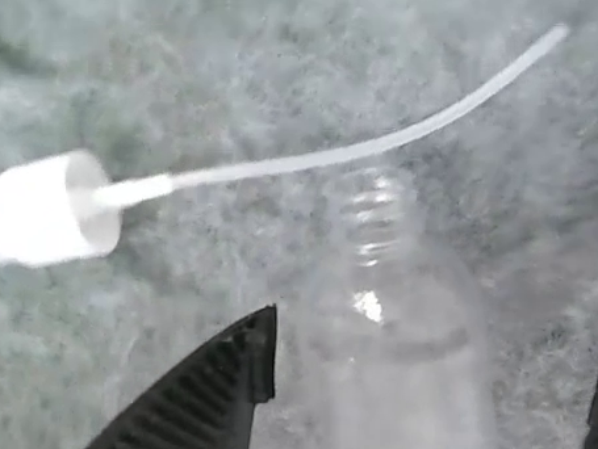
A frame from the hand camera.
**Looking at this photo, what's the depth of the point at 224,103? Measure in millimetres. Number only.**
138

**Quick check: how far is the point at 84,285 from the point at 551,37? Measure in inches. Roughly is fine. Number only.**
5

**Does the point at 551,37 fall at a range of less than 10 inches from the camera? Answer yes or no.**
yes

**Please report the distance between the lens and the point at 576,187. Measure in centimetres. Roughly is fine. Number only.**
14

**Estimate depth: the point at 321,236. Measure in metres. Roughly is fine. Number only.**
0.15

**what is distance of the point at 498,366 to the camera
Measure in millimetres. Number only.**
157

